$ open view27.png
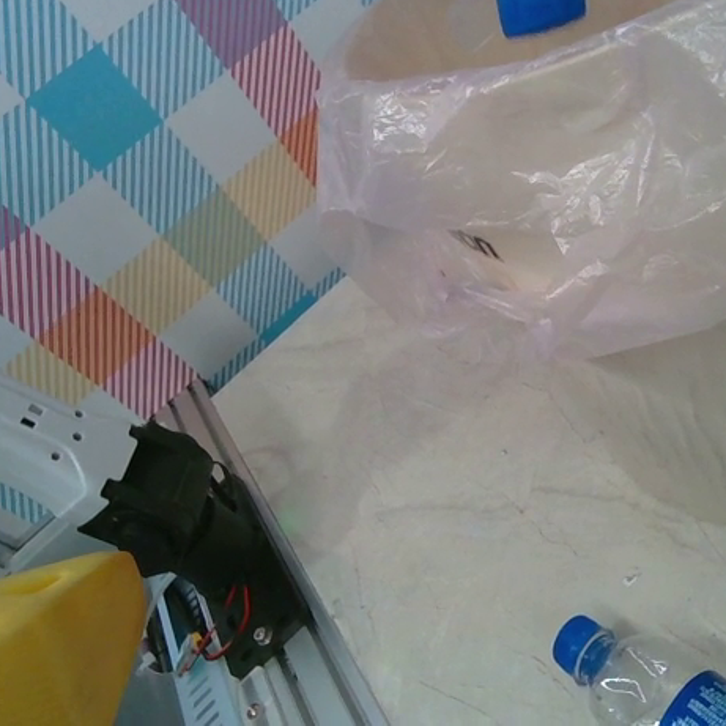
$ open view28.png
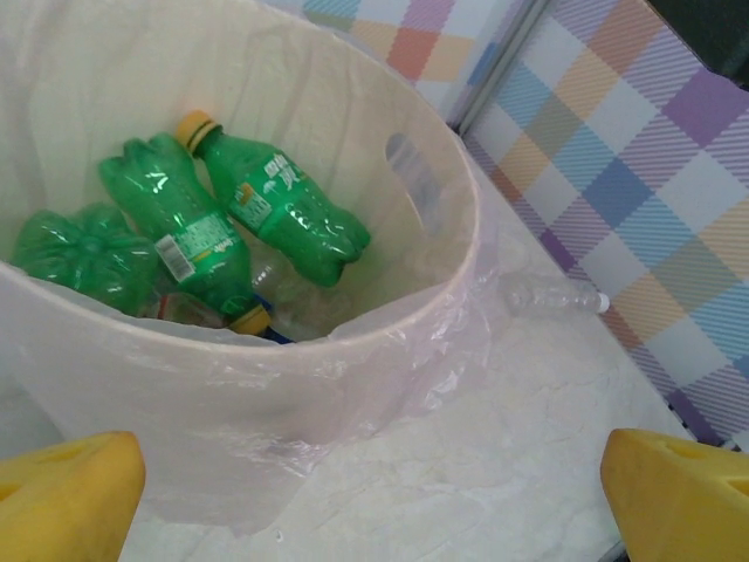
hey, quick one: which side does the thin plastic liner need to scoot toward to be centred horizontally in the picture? Right.
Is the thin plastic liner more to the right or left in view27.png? Right.
